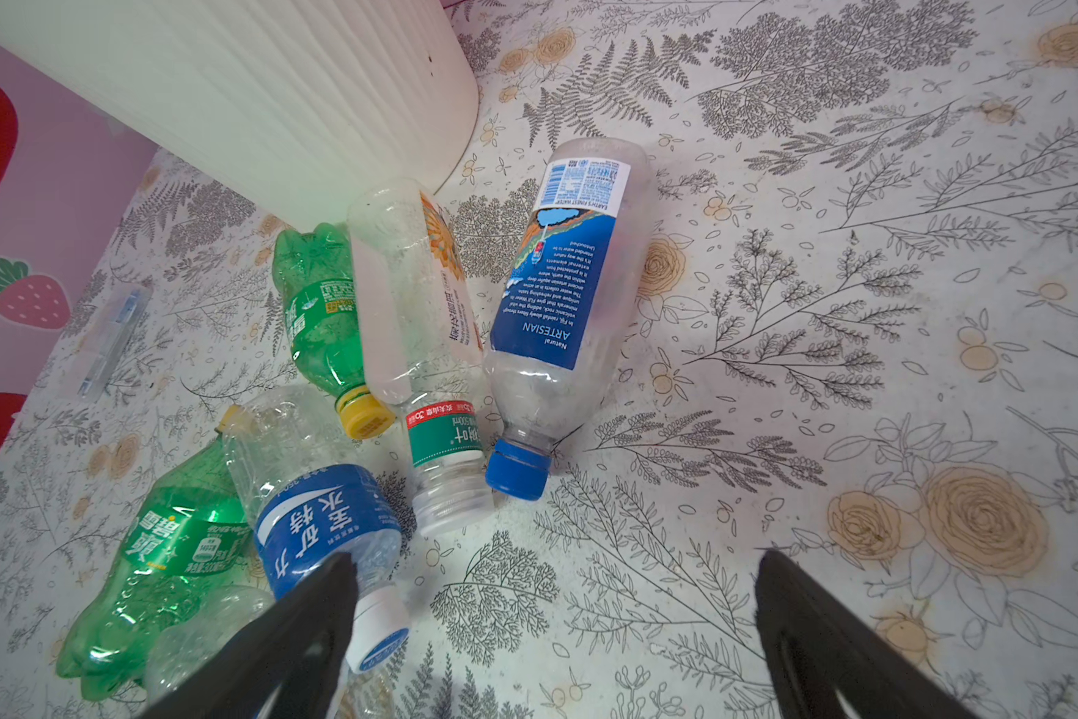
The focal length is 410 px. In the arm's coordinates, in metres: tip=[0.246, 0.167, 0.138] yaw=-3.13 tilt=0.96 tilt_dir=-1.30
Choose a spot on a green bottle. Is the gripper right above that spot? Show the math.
Green bottle: pixel (313, 258)
Going straight down, the gripper lands at: (643, 564)
Error right in the picture ≈ -0.203 m
Error up in the picture ≈ 0.181 m
Picture right, in the arm's axes = (cos(yaw), sin(yaw)) = (cos(-3.13), sin(-3.13)) = (-1.000, -0.012)
Picture up, in the arm's axes = (-sin(yaw), cos(yaw)) = (0.012, -1.000)
Move = error right × picture right + error up × picture up = -0.203 × (-1.000, -0.012) + 0.181 × (0.012, -1.000) = (0.205, -0.179) m
New position = tip + move = (0.246, 0.167) + (0.205, -0.179) = (0.451, -0.012) m
Length of the move = √(0.205² + (-0.179)²) = 0.272 m
Lined up (within 0.02 m)? 0.272 ≥ 0.02, so no
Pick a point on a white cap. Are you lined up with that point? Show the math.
White cap: pixel (382, 623)
Going straight down, the gripper lands at: (643, 564)
Error right in the picture ≈ -0.120 m
Error up in the picture ≈ -0.023 m
Picture right, in the arm's axes = (cos(yaw), sin(yaw)) = (cos(-3.13), sin(-3.13)) = (-1.000, -0.012)
Picture up, in the arm's axes = (-sin(yaw), cos(yaw)) = (0.012, -1.000)
Move = error right × picture right + error up × picture up = -0.120 × (-1.000, -0.012) + (-0.023) × (0.012, -1.000) = (0.120, 0.024) m
New position = tip + move = (0.246, 0.167) + (0.120, 0.024) = (0.366, 0.191) m
Length of the move = √(0.120² + 0.024²) = 0.122 m
Lined up (within 0.02 m)? 0.122 ≥ 0.02, so no
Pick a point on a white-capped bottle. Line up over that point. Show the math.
White-capped bottle: pixel (418, 330)
Going straight down, the gripper lands at: (643, 564)
Error right in the picture ≈ -0.102 m
Error up in the picture ≈ 0.110 m
Picture right, in the arm's axes = (cos(yaw), sin(yaw)) = (cos(-3.13), sin(-3.13)) = (-1.000, -0.012)
Picture up, in the arm's axes = (-sin(yaw), cos(yaw)) = (0.012, -1.000)
Move = error right × picture right + error up × picture up = -0.102 × (-1.000, -0.012) + 0.110 × (0.012, -1.000) = (0.103, -0.109) m
New position = tip + move = (0.246, 0.167) + (0.103, -0.109) = (0.349, 0.058) m
Length of the move = √(0.103² + (-0.109)²) = 0.150 m
Lined up before moving (within 0.02 m)? 0.150 ≥ 0.02, so no
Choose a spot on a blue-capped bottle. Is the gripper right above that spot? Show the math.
Blue-capped bottle: pixel (565, 307)
Going straight down, the gripper lands at: (643, 564)
Error right in the picture ≈ -0.015 m
Error up in the picture ≈ 0.102 m
Picture right, in the arm's axes = (cos(yaw), sin(yaw)) = (cos(-3.13), sin(-3.13)) = (-1.000, -0.012)
Picture up, in the arm's axes = (-sin(yaw), cos(yaw)) = (0.012, -1.000)
Move = error right × picture right + error up × picture up = -0.015 × (-1.000, -0.012) + 0.102 × (0.012, -1.000) = (0.016, -0.102) m
New position = tip + move = (0.246, 0.167) + (0.016, -0.102) = (0.262, 0.065) m
Length of the move = √(0.016² + (-0.102)²) = 0.103 m
Lined up (within 0.02 m)? 0.103 ≥ 0.02, so no
